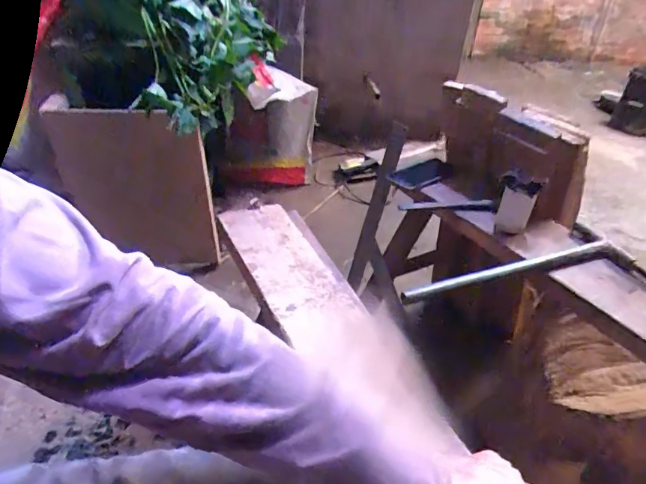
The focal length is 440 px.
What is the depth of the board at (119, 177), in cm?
113.4
